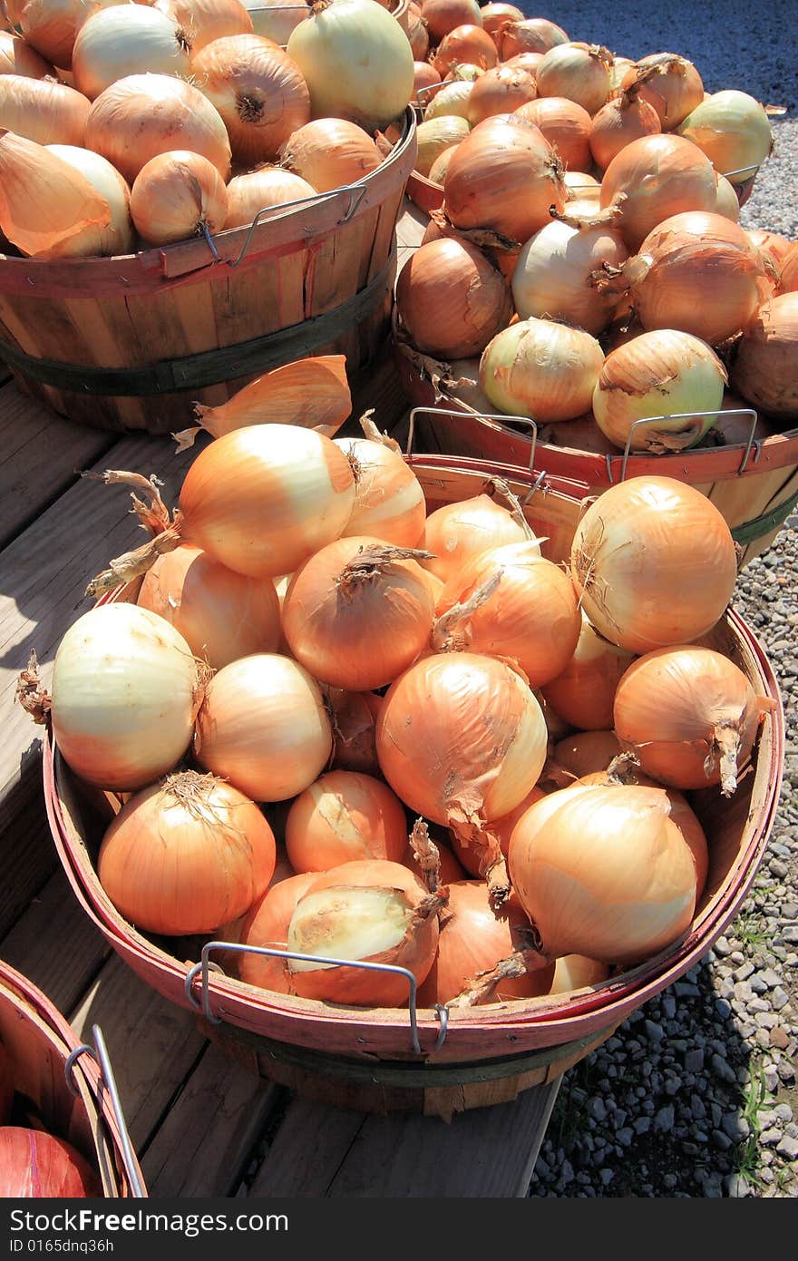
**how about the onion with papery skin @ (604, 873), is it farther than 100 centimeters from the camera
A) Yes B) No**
B

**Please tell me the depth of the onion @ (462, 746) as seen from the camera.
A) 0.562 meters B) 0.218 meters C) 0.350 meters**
A

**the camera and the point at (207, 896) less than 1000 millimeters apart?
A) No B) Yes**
B

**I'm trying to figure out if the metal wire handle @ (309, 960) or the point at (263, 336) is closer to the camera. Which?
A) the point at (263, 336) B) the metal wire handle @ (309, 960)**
B

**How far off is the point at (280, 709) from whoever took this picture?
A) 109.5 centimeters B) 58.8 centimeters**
B

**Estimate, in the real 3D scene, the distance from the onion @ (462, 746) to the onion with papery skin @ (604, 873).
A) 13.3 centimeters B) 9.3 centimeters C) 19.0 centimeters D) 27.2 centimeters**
B

